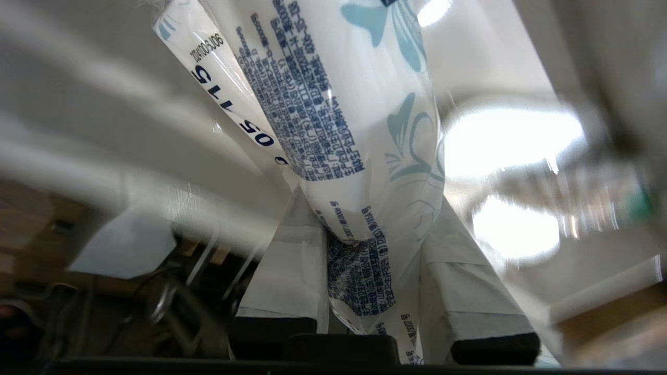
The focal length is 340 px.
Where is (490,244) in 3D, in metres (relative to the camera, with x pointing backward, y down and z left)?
(-0.663, 0.102, -0.307)

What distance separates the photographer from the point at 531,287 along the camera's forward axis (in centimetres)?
77.5

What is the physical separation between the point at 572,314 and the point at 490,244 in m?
0.266

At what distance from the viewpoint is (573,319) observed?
72.0cm

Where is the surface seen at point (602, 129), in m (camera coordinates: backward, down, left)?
(-0.489, -0.092, -0.391)

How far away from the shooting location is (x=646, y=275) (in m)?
0.646

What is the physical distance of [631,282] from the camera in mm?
662

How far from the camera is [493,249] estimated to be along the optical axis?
669 mm

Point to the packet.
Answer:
(359, 130)

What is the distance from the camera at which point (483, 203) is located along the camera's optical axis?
603 millimetres

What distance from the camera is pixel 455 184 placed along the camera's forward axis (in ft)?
1.853

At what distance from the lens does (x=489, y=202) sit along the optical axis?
0.605 metres
